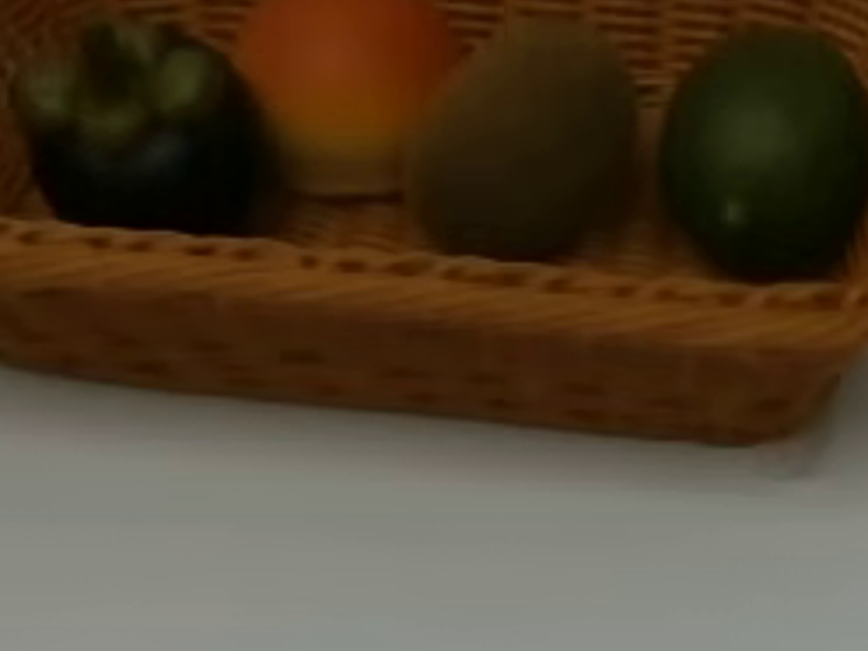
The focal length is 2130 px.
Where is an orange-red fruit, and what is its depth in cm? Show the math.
Pixel: (348, 50)
Opposite edges: (242, 32), (422, 117)
Span in pixels = sqrt((422 - 242)^2 + (117 - 32)^2) = 199 px
True span ≈ 5.7 cm
Depth = focal length * true span / span in pixels = 2130 * 5.7 / 199 = 61.0 cm
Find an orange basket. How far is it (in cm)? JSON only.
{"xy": [316, 313], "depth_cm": 52.3}
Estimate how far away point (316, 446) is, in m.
0.570
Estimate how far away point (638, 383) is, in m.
0.548
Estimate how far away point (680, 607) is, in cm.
53.4
